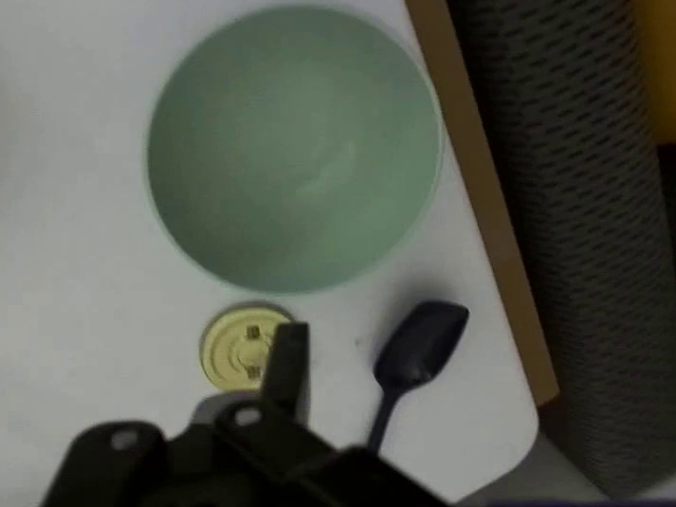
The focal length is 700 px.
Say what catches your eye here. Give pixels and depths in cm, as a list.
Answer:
- lid (231, 351): 44.7 cm
- green bowl (297, 154): 40.2 cm
- brown ledge (498, 238): 52.9 cm

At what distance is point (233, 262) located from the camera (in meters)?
0.364

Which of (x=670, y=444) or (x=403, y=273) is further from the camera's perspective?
(x=670, y=444)

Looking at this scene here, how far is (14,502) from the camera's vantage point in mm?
449

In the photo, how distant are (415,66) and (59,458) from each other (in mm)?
325

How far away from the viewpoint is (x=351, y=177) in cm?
40.7

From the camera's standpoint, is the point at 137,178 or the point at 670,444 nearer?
the point at 137,178

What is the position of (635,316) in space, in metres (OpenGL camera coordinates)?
(0.278, -0.058, -0.635)

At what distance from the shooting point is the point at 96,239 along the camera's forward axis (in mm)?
399

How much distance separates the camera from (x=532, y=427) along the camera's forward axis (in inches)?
21.91

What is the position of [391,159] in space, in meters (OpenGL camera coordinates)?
(0.030, 0.052, -0.385)

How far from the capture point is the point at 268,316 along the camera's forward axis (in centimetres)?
44.6

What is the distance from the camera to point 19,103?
1.188 ft

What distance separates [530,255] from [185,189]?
34.7 centimetres

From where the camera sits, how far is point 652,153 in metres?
0.572

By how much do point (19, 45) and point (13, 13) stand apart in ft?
0.049

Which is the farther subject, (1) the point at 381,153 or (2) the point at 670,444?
(2) the point at 670,444

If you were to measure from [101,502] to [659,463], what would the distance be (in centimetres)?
76.5
